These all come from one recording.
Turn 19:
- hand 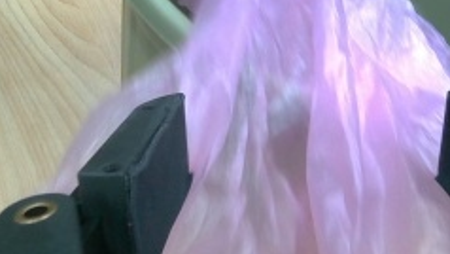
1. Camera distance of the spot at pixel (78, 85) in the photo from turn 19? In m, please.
0.359
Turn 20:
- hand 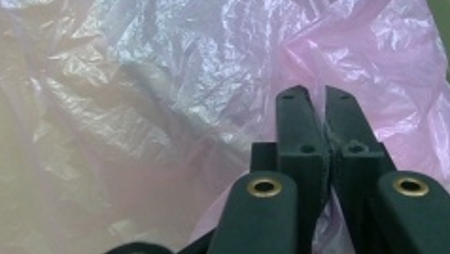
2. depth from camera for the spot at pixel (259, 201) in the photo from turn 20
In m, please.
0.066
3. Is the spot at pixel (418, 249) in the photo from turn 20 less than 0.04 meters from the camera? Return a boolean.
False
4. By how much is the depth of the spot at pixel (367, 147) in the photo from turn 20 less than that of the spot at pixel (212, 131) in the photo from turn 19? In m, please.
0.047
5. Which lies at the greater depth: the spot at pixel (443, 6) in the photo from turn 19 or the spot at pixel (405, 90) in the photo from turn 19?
spot at pixel (443, 6) in the photo from turn 19
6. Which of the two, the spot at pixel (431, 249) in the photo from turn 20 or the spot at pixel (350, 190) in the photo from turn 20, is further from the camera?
spot at pixel (350, 190) in the photo from turn 20
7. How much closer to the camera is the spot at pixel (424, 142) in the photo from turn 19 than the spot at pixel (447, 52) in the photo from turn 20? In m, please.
0.116
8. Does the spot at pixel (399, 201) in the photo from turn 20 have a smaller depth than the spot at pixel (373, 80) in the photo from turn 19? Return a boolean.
True
